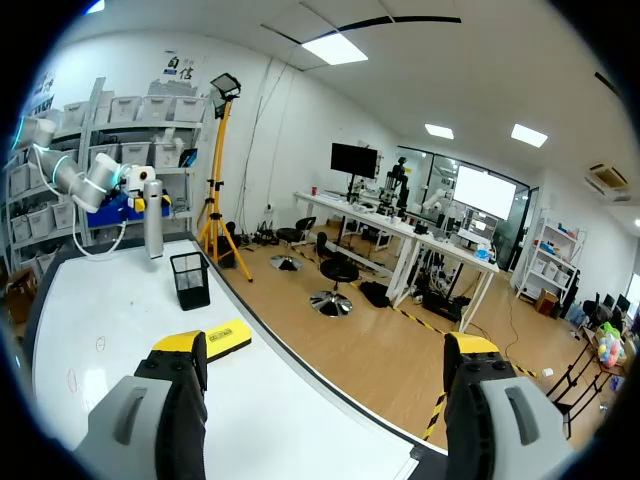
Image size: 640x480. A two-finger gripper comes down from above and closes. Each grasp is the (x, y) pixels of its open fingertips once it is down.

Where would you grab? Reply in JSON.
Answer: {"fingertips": [[171, 281], [210, 273]]}

